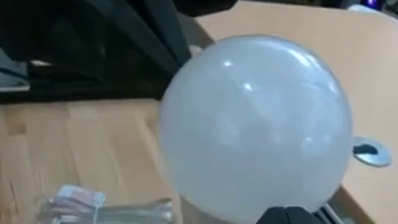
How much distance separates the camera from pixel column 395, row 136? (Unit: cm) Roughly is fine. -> 67 cm
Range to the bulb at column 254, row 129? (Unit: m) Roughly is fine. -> 0.12 m
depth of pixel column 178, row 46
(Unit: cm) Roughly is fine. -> 15 cm
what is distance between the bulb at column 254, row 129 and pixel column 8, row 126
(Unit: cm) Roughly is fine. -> 48 cm
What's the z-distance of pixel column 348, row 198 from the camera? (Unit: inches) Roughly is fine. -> 20 in
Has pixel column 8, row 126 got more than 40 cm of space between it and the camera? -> yep
